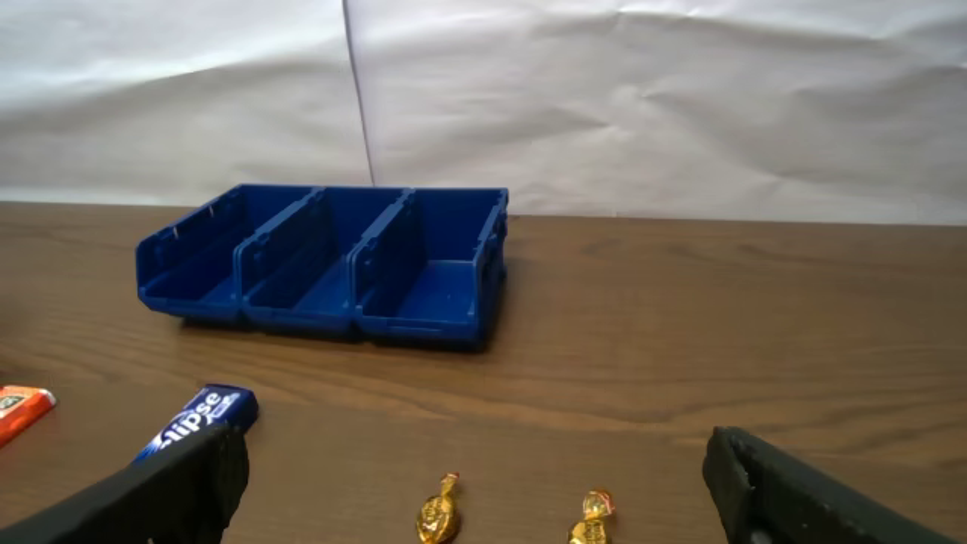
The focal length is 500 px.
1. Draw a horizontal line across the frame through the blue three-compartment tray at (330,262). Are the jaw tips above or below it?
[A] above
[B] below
[B] below
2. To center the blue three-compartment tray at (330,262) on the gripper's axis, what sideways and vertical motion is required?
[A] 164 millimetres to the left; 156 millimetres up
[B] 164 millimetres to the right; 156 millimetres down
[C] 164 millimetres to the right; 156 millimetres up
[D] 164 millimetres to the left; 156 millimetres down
[D] 164 millimetres to the left; 156 millimetres down
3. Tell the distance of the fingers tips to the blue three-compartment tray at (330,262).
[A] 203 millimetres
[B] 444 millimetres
[B] 444 millimetres
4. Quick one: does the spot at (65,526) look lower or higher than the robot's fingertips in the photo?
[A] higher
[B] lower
[B] lower
